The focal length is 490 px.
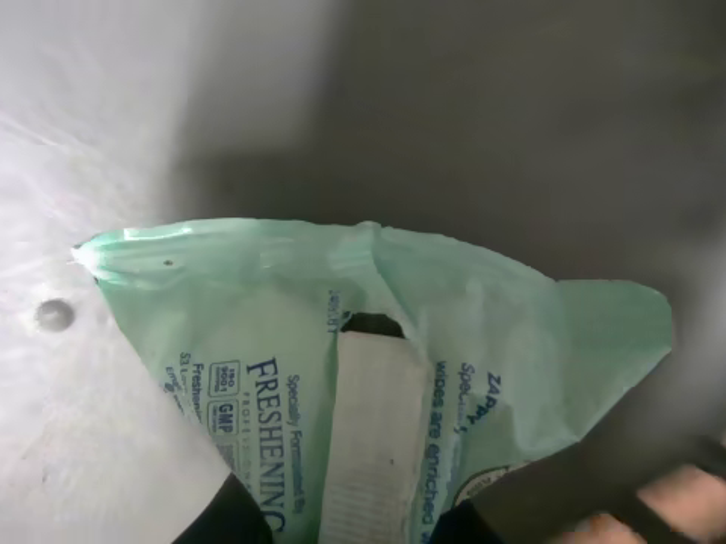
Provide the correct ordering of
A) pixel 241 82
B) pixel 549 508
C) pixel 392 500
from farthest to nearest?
pixel 549 508, pixel 241 82, pixel 392 500

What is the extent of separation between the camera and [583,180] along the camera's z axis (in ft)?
0.441

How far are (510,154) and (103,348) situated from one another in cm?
10.7

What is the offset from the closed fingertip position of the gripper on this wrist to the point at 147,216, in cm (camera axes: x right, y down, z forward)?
(-3.9, -4.5, 0.5)

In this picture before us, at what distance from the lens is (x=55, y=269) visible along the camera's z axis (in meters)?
0.097

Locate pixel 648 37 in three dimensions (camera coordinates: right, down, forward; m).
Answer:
(0.072, -0.060, 0.128)

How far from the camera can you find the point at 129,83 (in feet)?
0.300

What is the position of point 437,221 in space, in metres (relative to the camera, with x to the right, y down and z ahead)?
(0.018, -0.013, 0.123)

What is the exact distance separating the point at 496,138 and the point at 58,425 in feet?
0.403

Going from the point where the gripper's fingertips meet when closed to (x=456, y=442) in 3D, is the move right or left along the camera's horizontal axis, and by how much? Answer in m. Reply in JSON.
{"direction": "right", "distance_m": 0.019}

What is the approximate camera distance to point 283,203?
0.109 m

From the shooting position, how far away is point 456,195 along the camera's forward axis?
0.123 m

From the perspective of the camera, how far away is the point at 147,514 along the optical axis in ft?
0.392

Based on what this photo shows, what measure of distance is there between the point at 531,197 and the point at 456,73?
38 millimetres

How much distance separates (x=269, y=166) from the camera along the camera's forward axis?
105 millimetres

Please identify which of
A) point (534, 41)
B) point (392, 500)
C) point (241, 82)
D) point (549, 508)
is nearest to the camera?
point (392, 500)

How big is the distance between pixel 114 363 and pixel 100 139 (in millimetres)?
48

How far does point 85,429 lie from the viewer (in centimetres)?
10.9

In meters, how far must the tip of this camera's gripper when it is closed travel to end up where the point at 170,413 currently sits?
0.044

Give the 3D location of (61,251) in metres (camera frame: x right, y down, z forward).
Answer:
(-0.062, -0.004, 0.096)

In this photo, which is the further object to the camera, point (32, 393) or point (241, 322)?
point (32, 393)

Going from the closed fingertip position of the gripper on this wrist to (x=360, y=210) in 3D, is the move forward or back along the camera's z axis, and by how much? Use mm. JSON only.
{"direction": "forward", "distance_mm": 21}

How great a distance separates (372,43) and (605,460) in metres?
0.135

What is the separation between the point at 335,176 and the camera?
0.111 meters

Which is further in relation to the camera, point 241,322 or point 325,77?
point 325,77

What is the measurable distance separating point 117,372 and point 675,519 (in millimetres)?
152
